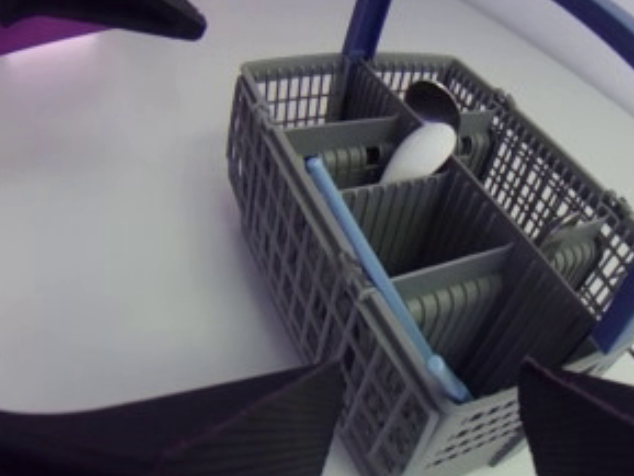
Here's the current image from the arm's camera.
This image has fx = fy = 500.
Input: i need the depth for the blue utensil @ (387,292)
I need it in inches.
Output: roughly 6.4 inches
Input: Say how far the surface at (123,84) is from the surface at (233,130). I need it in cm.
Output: roughly 25.8 centimetres
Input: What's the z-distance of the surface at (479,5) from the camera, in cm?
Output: roughly 81.3 centimetres
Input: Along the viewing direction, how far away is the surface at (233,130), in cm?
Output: roughly 28.3 centimetres
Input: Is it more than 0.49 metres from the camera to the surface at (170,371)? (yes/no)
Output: no
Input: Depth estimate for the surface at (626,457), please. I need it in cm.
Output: roughly 5.8 centimetres
